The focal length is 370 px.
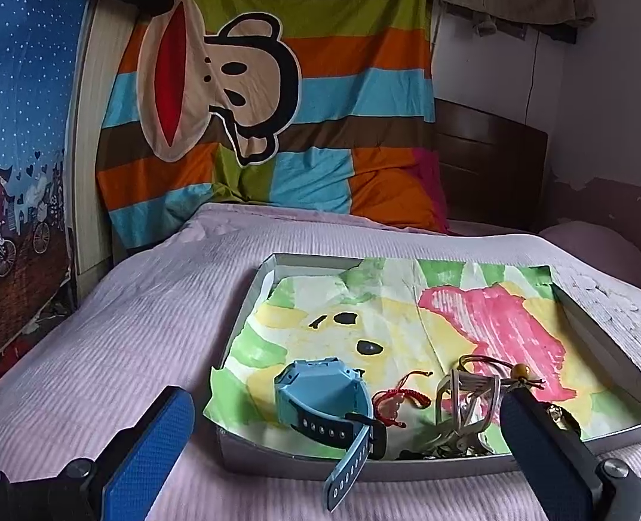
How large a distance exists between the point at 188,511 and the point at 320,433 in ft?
0.270

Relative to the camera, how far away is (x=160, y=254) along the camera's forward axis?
19.94 inches

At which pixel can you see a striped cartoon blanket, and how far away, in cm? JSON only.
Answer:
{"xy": [269, 67], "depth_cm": 133.1}

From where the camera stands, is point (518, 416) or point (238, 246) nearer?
point (518, 416)

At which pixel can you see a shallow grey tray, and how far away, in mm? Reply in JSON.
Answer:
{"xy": [288, 461], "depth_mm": 169}

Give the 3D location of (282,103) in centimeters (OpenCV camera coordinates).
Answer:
(-15.6, -61.6, 135.1)

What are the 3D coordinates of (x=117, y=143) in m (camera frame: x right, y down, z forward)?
(-0.733, -0.428, 1.135)

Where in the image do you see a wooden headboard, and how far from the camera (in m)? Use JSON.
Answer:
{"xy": [496, 168], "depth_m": 1.560}

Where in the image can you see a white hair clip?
(463, 398)

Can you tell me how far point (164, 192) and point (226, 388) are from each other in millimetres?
1099

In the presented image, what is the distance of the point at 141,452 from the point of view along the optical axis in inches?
2.91

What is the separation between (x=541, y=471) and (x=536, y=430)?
0.011 metres

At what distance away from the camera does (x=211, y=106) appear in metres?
1.200

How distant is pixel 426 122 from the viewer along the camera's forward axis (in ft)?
4.694

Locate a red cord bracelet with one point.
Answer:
(395, 401)

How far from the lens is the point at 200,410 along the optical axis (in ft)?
0.666

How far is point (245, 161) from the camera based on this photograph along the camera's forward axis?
1.277 meters

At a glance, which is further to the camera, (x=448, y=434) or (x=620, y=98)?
(x=620, y=98)

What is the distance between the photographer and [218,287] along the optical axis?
33.7cm

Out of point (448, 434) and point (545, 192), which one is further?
point (545, 192)

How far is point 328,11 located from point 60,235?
4.382 feet

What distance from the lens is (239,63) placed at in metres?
1.287

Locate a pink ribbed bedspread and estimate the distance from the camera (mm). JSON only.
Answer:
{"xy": [126, 342], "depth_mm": 234}
